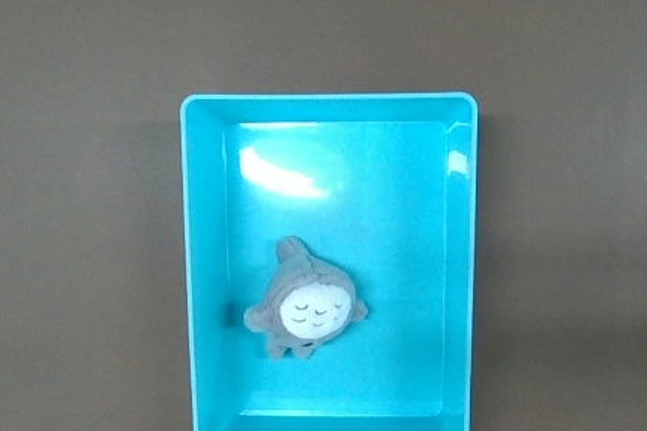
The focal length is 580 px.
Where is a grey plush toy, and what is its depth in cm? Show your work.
Location: (306, 307)
Endpoints: (253, 330), (336, 268)
Apparent size = sqrt((336 - 253)^2 + (330 - 268)^2) = 104 px
Actual size: about 9.5 cm
Distance = focal length * actual size / apparent size = 580 * 9.5 / 104 = 53.0 cm
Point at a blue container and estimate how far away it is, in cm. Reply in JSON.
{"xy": [367, 176], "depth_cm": 57.7}
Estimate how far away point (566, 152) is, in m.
0.57
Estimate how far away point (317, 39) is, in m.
0.56
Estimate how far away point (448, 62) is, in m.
0.56
